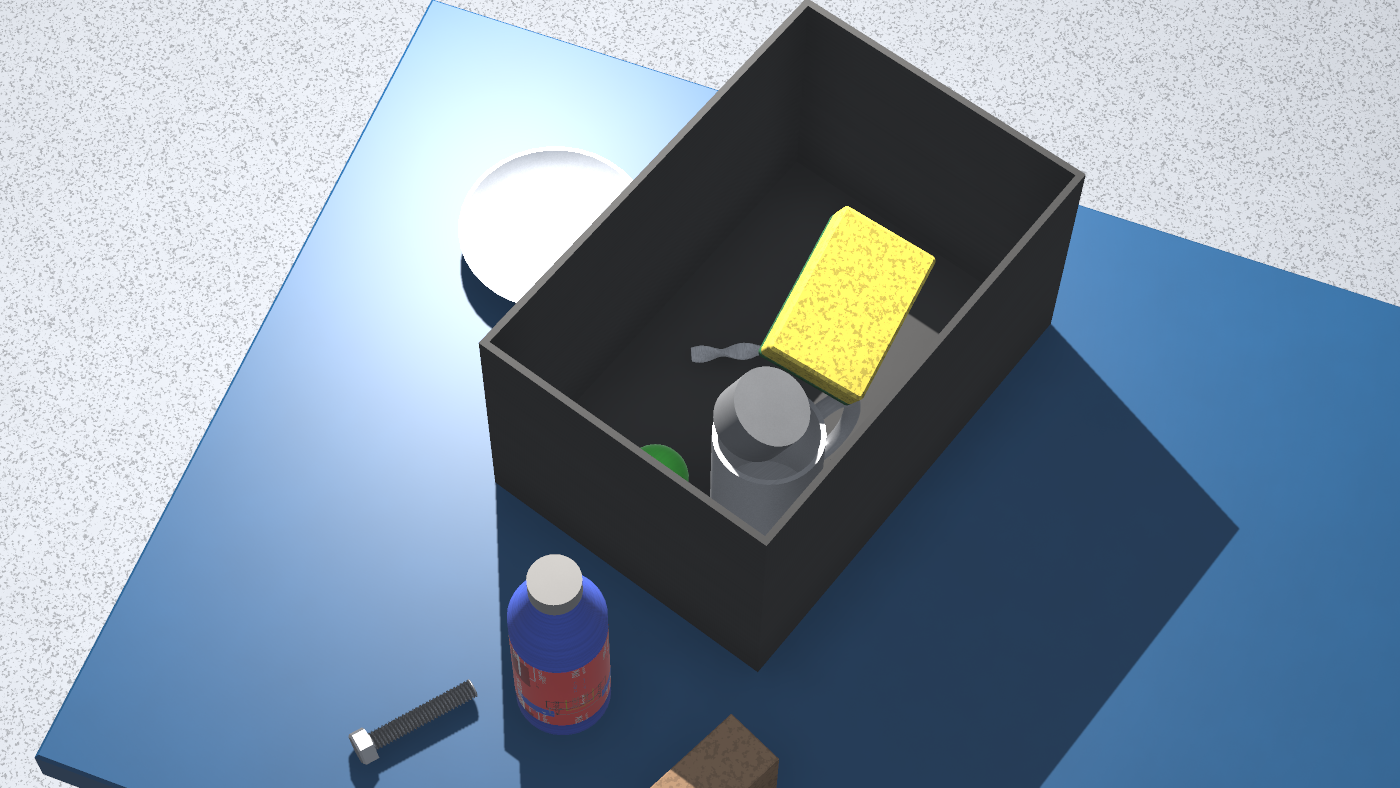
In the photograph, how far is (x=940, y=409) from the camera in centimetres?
166.4

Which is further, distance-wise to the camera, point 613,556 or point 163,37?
point 163,37

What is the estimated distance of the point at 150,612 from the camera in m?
1.677

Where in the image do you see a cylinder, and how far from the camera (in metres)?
(761, 414), 1.602 metres

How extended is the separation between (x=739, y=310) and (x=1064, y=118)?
3.851ft

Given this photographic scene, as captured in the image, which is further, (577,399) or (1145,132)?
(1145,132)

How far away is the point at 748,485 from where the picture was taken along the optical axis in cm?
161.7

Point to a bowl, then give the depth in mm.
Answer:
(533, 213), 1808 mm

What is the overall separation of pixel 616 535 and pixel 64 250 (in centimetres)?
129.5

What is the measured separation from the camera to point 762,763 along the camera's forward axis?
62.41 inches

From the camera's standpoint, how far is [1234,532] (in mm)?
1709

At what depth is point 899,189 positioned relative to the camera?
1.770 meters

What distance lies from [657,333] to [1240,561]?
15.00 inches

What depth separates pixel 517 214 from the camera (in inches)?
71.15

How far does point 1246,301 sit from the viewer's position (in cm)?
178.6

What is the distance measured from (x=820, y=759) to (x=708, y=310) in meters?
0.303

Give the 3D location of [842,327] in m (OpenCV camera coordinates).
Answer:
(0.081, -0.038, 1.626)

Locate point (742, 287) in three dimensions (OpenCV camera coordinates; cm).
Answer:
(2.7, -6.7, 178.4)

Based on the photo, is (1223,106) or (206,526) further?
(1223,106)
